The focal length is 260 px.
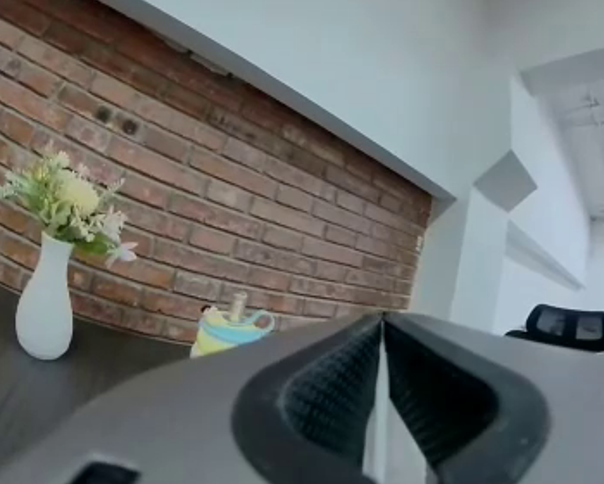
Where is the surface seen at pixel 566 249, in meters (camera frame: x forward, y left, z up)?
(2.070, -3.021, -0.254)

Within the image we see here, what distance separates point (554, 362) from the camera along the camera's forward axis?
4.7cm

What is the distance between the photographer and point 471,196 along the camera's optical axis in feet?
2.85

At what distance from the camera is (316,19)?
553mm

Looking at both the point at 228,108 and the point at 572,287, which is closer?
the point at 228,108

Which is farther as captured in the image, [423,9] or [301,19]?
[423,9]

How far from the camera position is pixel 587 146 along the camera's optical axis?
6.423ft

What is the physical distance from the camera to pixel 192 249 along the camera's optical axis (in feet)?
2.13

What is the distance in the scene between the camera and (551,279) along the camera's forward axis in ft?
7.75

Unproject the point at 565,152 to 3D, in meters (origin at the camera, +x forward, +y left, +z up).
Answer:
(2.084, -3.305, 1.022)

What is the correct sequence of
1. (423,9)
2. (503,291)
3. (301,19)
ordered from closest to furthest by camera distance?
(301,19) → (423,9) → (503,291)

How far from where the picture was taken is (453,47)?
83.1 centimetres

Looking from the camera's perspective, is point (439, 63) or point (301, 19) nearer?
point (301, 19)

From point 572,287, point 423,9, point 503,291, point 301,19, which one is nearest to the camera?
point 301,19

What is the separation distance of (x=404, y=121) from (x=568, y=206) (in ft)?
10.64

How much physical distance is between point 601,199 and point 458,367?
622.8 cm

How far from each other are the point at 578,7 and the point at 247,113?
5.420ft

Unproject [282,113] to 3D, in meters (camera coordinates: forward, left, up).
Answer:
(0.698, 0.071, 0.361)

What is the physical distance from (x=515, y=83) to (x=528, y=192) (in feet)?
1.78

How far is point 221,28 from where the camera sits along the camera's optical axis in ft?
1.54

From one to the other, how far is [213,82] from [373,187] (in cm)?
60.3

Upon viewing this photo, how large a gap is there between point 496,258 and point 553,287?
9.084 ft

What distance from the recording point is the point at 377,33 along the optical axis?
64.3cm
